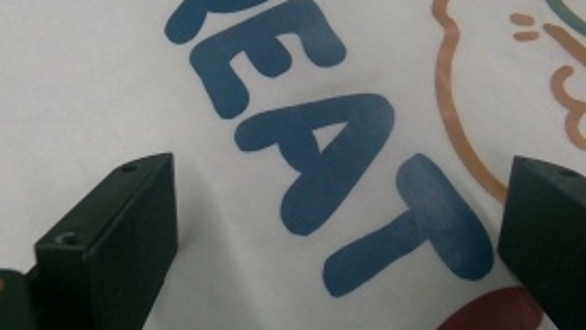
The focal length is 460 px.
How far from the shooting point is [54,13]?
0.125m

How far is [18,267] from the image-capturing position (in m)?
0.101

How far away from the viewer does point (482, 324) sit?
9.8cm

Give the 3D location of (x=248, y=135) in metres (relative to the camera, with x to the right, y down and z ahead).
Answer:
(-0.011, -0.007, 0.112)

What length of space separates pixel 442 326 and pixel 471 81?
5.9 cm

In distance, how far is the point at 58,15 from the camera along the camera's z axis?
0.124 meters

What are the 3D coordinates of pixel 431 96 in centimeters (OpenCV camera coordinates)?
(3.5, -1.7, 11.5)

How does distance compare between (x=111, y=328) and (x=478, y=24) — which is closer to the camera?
(x=111, y=328)

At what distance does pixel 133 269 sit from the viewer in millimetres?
71

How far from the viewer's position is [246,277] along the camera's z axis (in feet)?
0.333

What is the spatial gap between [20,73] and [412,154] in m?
0.102

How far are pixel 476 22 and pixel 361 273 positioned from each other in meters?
0.073

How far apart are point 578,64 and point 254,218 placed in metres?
0.090

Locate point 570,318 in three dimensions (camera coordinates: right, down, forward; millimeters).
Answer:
(43, 24, 72)

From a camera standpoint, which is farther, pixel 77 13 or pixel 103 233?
pixel 77 13

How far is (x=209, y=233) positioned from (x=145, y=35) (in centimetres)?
5.6

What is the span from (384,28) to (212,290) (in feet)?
0.257

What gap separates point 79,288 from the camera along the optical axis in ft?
0.197

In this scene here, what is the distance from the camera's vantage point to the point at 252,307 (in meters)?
0.099

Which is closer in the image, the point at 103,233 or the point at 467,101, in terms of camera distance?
the point at 103,233

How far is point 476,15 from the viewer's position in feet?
0.399
